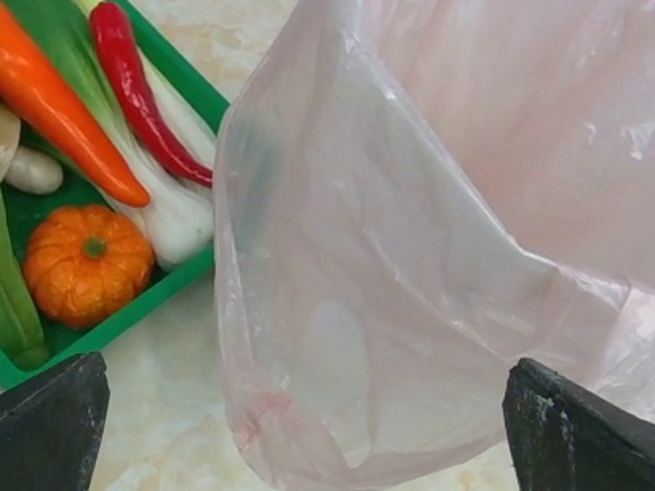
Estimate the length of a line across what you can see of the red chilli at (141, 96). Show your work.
Real size ~ 12.7 cm
Opposite edges: (94, 9), (185, 178)
Size in the image = sqrt((185 - 94)**2 + (178 - 9)**2) = 192 px
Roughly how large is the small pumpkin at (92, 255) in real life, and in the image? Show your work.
Real size ~ 7.6 cm
Opposite edges: (36, 303), (131, 223)
Size in the image = sqrt((131 - 36)**2 + (303 - 223)**2) = 124 px
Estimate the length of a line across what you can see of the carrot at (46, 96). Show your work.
Real size ~ 3.4 cm
Opposite edges: (23, 118), (64, 80)
Size in the image = sqrt((64 - 23)**2 + (118 - 80)**2) = 56 px
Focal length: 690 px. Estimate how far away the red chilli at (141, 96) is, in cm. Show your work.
Distance from the camera = focal length * real size / size in the image = 690 * 12.7 / 192 = 45.6 cm
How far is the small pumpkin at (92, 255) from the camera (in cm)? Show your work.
Distance from the camera = focal length * real size / size in the image = 690 * 7.6 / 124 = 42.3 cm
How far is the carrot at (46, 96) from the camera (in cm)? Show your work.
Distance from the camera = focal length * real size / size in the image = 690 * 3.4 / 56 = 41.9 cm
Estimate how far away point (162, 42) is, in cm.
50.8
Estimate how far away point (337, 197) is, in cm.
25.6
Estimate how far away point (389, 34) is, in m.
0.31
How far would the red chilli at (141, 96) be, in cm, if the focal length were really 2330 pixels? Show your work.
Distance from the camera = focal length * real size / size in the image = 2330 * 12.7 / 192 = 154.1 cm
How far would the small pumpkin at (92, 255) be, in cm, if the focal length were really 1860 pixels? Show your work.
Distance from the camera = focal length * real size / size in the image = 1860 * 7.6 / 124 = 114.0 cm
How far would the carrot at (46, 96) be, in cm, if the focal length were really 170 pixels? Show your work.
Distance from the camera = focal length * real size / size in the image = 170 * 3.4 / 56 = 10.3 cm
